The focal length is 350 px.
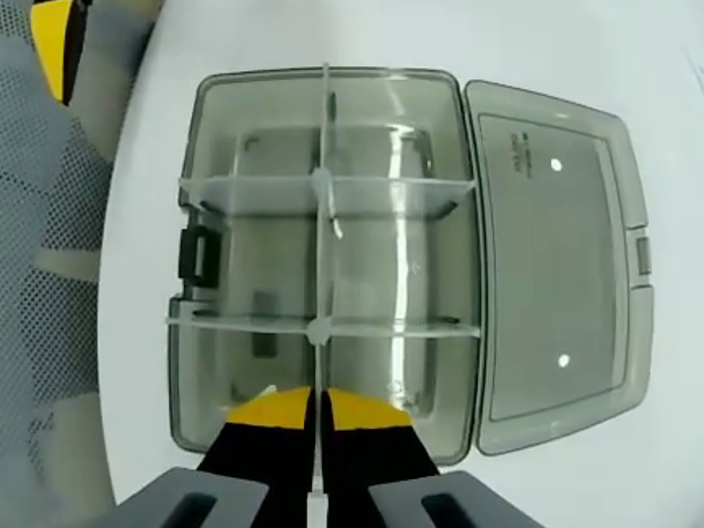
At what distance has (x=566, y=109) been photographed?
14.4 cm

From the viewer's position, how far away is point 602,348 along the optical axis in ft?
0.454

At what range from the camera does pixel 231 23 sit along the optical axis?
0.184 meters

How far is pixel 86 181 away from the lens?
0.614 feet

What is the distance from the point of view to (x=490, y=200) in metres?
0.139

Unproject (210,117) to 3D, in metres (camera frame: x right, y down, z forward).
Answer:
(-0.062, -0.065, 0.134)

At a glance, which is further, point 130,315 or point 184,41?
point 184,41

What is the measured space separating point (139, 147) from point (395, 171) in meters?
0.154

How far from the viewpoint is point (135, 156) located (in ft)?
0.565

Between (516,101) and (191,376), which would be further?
(516,101)

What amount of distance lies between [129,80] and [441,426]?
0.959 ft

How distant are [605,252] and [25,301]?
354 millimetres

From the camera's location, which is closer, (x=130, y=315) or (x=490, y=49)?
(x=130, y=315)

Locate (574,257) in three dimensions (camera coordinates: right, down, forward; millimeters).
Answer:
(109, -1, 143)

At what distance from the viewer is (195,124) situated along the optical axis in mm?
127

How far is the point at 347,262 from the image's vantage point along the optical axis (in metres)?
0.164

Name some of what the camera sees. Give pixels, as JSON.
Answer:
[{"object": "clear divider", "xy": [321, 247]}]

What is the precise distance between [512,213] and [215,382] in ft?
0.533
